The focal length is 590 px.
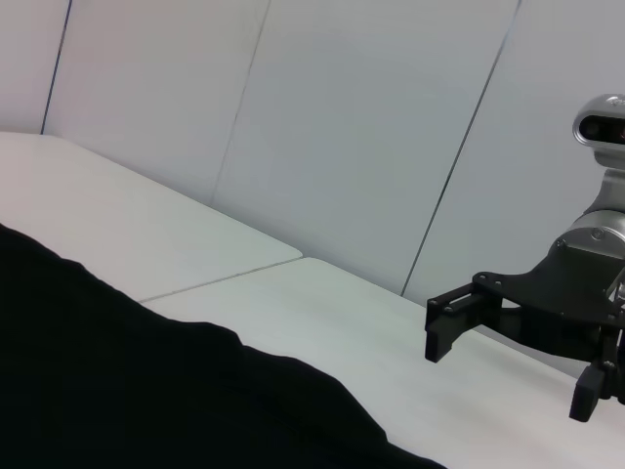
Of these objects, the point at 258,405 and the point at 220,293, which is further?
the point at 220,293

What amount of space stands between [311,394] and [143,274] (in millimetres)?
263

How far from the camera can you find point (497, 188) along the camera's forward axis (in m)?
0.854

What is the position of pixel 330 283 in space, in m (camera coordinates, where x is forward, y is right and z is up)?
(0.857, 0.036, -0.067)

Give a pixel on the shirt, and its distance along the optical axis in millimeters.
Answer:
(147,390), 447 millimeters

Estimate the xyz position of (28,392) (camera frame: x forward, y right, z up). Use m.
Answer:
(0.411, -0.189, -0.106)

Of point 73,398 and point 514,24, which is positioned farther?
point 514,24

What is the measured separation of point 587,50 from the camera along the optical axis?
2.576 ft

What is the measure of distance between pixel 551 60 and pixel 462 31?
12.7cm

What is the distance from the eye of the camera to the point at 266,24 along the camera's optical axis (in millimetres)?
970

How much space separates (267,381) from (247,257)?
0.356 metres

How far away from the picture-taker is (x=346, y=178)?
0.947 meters

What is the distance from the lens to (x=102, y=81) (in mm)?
1105

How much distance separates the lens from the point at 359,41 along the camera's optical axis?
91.0cm

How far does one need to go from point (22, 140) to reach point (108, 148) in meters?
0.146

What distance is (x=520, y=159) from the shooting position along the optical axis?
836 millimetres

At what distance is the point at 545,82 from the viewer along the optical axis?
81.1 cm

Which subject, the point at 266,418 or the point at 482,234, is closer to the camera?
the point at 266,418
